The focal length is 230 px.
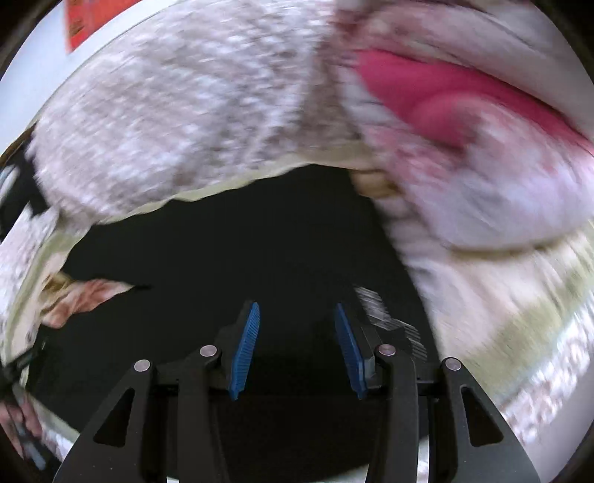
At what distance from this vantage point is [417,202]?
0.238 m

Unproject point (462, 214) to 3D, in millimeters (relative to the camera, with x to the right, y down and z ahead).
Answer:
(155, -32, 169)

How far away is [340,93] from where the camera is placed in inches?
14.52

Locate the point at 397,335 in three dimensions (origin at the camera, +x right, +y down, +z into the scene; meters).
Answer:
(0.070, 0.060, 0.138)

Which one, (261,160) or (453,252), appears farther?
(261,160)

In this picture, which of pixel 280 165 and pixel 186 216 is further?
pixel 280 165

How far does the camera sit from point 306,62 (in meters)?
0.328

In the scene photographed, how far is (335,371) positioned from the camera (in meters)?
0.131

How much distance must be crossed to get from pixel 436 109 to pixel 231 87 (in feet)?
1.145

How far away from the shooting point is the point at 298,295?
0.597 ft

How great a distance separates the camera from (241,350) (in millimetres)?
80

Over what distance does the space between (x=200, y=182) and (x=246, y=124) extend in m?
0.159

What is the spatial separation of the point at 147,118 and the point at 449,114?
54.0 centimetres

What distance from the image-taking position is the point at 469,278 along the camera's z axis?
16.0 cm

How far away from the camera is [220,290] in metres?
0.208

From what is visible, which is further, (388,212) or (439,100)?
(388,212)

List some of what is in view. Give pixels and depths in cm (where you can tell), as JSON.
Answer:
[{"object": "red paper", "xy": [85, 22]}, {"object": "pants", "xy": [241, 230], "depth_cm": 26.0}]

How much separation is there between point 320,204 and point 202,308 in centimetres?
16.8
